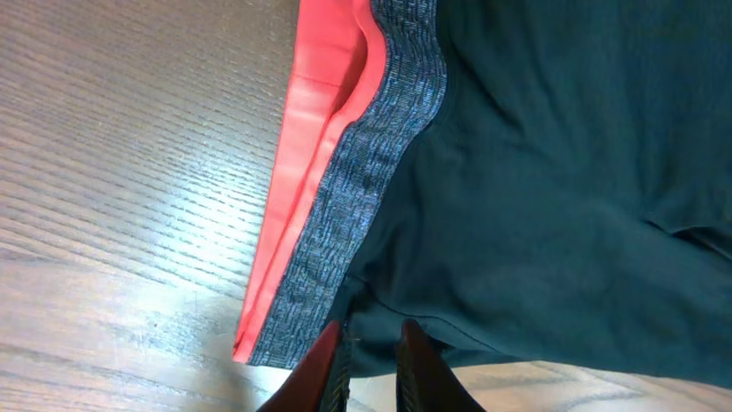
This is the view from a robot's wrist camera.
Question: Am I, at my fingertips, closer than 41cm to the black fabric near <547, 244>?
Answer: Yes

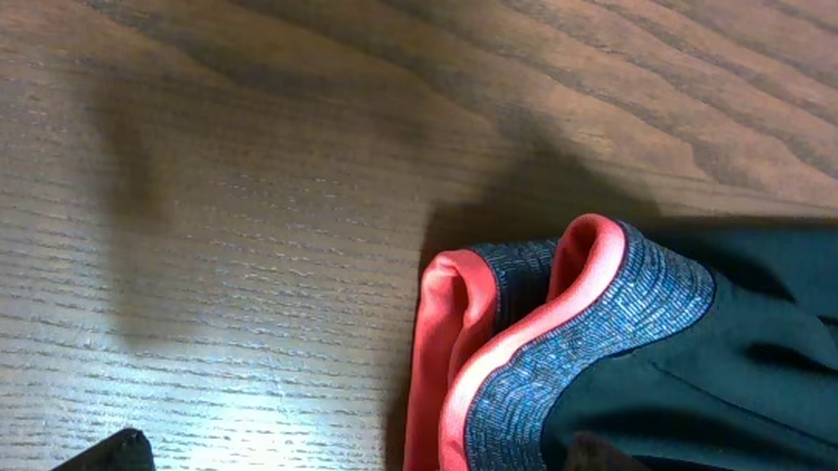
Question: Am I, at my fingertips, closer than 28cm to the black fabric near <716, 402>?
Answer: Yes

